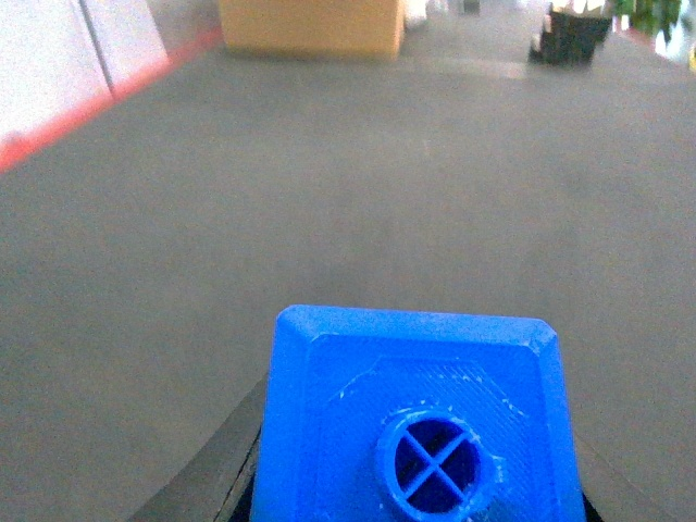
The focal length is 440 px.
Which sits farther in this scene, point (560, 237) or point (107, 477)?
point (560, 237)

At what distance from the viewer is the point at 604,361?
0.373 meters

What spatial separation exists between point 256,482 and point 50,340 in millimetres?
416

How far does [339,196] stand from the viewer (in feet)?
1.943

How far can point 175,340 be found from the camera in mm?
388

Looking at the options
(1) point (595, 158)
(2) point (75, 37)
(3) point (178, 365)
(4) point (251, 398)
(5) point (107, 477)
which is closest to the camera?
(4) point (251, 398)

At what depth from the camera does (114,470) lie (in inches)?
11.66

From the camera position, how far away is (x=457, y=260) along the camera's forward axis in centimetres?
48.4

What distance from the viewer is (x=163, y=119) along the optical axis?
82.0cm

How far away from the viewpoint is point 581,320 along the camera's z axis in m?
0.413

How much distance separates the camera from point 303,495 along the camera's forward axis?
61 millimetres

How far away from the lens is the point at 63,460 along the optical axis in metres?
0.302

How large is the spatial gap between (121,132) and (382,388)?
0.858 m

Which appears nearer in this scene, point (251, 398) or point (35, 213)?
point (251, 398)

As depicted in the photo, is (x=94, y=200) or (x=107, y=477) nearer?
(x=107, y=477)

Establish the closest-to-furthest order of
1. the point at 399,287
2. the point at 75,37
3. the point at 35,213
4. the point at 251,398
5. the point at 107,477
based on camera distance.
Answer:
the point at 251,398
the point at 107,477
the point at 399,287
the point at 35,213
the point at 75,37

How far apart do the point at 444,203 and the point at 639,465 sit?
1.209ft

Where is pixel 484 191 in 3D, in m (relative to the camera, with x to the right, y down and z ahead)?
(0.177, -0.111, 0.608)

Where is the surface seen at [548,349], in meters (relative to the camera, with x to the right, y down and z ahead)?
(0.030, 0.012, 0.069)

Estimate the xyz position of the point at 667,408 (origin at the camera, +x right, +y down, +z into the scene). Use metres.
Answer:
(0.240, 0.106, 0.336)

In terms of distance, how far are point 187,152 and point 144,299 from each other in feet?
1.169

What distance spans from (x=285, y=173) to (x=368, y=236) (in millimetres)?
202

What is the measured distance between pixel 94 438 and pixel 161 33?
1.102 m
